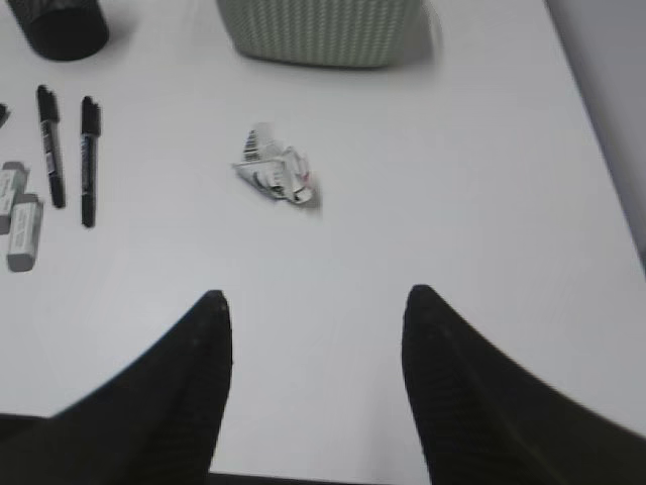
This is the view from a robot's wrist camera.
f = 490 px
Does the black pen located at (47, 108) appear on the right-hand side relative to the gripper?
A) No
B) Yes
A
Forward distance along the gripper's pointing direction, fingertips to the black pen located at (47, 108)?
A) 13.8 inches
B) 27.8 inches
A
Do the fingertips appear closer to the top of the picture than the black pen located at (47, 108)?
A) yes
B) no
B
